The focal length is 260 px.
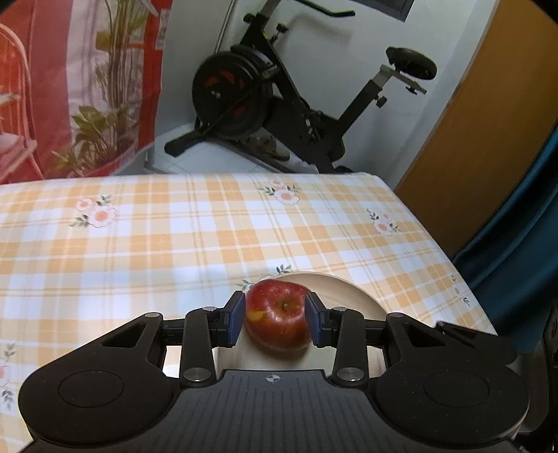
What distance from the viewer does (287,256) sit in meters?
0.315

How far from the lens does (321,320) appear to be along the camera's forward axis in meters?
0.109

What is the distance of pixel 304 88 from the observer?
1187 mm

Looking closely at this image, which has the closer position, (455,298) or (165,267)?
(165,267)

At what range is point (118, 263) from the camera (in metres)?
0.241

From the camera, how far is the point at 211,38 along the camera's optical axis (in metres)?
1.086

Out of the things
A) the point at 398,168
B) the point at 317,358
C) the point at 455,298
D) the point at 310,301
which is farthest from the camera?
the point at 398,168

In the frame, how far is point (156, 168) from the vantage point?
1043 millimetres

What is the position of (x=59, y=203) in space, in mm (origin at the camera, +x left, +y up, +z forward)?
(287, 45, 261)

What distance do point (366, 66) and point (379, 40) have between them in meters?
0.155

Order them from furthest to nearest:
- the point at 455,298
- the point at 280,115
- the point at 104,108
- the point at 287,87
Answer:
the point at 280,115 → the point at 287,87 → the point at 104,108 → the point at 455,298

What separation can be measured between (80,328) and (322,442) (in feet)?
0.794

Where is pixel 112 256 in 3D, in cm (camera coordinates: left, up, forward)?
(17.4, -2.1, 24.4)

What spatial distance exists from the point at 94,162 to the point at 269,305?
2.380ft

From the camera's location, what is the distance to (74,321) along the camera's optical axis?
18.4cm

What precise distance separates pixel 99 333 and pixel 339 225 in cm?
33.9

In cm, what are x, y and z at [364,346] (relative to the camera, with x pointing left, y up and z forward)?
(-2.8, -3.4, 7.3)

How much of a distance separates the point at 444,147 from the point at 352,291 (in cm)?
59.4

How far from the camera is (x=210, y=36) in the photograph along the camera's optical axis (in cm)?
106.8

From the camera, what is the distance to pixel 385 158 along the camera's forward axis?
1.215 meters

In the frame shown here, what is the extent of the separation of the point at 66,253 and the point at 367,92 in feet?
3.402

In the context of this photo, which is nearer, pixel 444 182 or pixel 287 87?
pixel 444 182

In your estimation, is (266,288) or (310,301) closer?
(310,301)
